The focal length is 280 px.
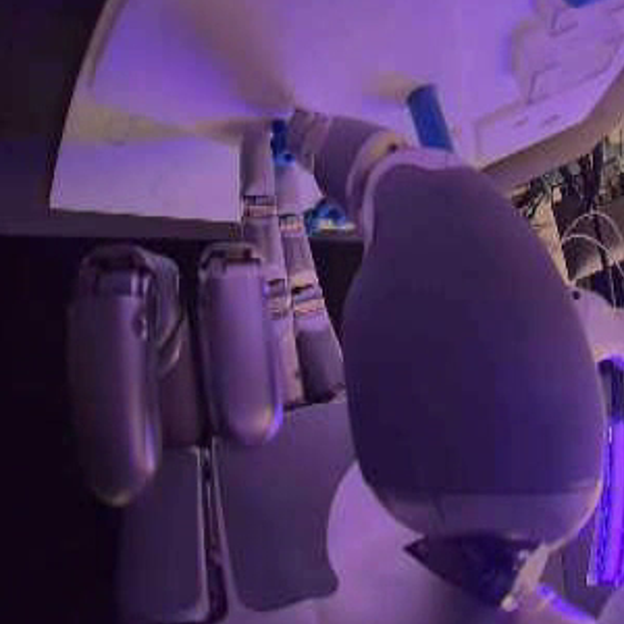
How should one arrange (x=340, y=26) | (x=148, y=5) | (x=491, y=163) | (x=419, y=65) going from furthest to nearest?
1. (x=491, y=163)
2. (x=419, y=65)
3. (x=340, y=26)
4. (x=148, y=5)

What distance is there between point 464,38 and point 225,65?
0.359 ft

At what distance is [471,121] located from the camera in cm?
17.0

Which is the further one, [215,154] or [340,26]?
[215,154]

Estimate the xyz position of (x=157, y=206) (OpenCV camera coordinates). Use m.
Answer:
(-0.114, -0.055, 0.182)

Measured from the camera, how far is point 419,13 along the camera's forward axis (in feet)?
0.250

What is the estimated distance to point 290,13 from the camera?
0.071m

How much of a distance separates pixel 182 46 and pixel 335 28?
56 mm

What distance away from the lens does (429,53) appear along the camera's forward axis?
3.85 inches

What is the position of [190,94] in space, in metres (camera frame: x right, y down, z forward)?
(-0.052, -0.067, 0.094)

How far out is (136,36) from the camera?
0.062 meters

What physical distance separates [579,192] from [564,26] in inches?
31.96

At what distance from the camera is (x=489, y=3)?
0.227ft

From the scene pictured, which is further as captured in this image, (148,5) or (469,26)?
(469,26)

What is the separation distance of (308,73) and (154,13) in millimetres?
65

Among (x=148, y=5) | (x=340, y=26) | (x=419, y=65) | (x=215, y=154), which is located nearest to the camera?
(x=148, y=5)

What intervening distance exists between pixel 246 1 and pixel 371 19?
4.8cm

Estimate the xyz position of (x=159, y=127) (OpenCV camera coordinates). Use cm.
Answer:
(-7.3, -6.3, 10.8)

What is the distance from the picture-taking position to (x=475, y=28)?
3.28 inches

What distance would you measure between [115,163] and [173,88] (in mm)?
58

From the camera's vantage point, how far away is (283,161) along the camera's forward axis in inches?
4.94

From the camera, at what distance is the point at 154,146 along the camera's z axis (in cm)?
11.9
